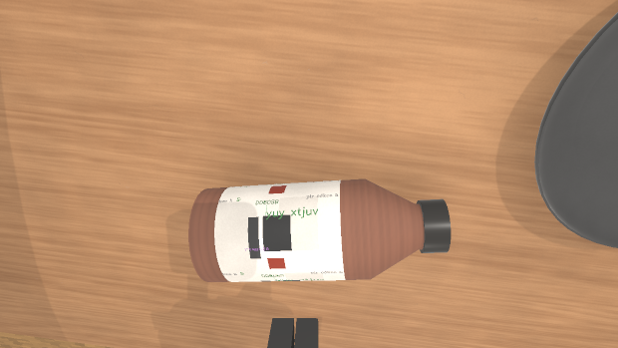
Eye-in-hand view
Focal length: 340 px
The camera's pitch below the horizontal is 58 degrees.
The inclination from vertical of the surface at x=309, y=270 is 82 degrees.
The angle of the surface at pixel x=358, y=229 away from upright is 51 degrees.
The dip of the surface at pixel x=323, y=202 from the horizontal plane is 70 degrees.
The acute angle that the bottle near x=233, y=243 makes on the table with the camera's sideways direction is 7 degrees.
